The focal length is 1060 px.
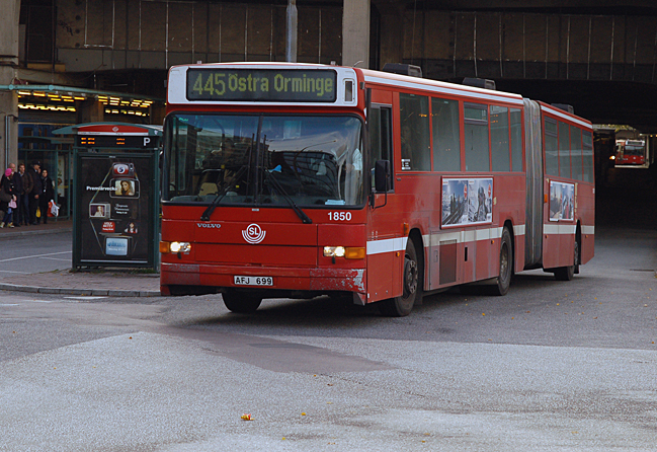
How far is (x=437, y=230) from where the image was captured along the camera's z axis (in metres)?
14.5

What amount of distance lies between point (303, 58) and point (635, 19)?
13.4 m

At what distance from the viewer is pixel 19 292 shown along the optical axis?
16682 millimetres

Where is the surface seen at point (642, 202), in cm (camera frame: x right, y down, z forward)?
(1708, -129, 5806)

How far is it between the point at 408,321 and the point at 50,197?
82.4ft

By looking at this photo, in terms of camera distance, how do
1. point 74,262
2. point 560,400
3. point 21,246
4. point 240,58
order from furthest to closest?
point 240,58 → point 21,246 → point 74,262 → point 560,400

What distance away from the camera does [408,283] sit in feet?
45.3

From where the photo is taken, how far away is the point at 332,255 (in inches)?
483

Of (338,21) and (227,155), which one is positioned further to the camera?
(338,21)

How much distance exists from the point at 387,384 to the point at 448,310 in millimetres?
6248

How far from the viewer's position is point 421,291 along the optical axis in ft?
47.2

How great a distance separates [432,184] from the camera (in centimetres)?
1435

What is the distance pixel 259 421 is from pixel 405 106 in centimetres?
696

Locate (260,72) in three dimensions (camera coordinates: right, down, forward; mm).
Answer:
(-807, -1824, 12626)

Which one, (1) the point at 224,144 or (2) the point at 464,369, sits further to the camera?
(1) the point at 224,144

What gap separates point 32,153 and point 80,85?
20.4 ft

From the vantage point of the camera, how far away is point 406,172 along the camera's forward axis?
1357 cm

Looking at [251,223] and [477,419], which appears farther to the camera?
[251,223]

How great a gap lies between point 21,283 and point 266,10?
1054 inches

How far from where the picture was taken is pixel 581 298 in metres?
17.2

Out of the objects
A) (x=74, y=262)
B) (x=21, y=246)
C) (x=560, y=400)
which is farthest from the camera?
(x=21, y=246)

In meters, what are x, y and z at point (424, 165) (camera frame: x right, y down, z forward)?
(1.28, -0.80, 14.12)

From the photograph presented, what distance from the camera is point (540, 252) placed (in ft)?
64.0
